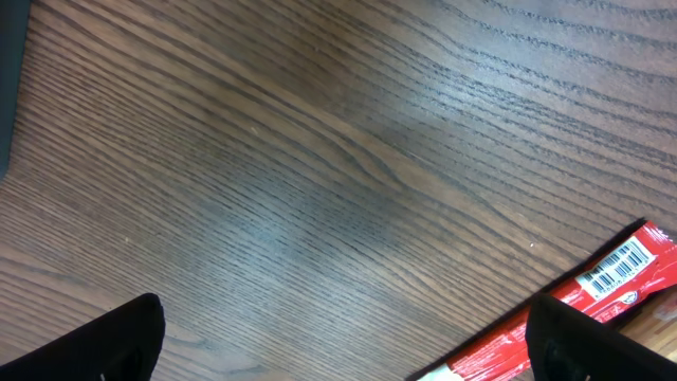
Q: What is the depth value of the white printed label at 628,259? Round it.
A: Somewhere near 16 centimeters.
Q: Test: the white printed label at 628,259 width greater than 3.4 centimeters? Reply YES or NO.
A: NO.
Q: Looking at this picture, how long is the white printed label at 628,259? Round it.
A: It comes to about 3 centimeters.
